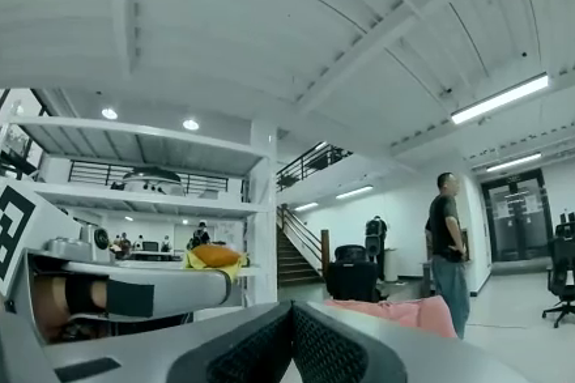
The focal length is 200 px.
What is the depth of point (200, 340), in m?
0.064
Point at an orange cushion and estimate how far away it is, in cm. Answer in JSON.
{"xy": [212, 254], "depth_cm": 108.9}
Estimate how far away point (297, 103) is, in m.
2.270
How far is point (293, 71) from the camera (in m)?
1.796
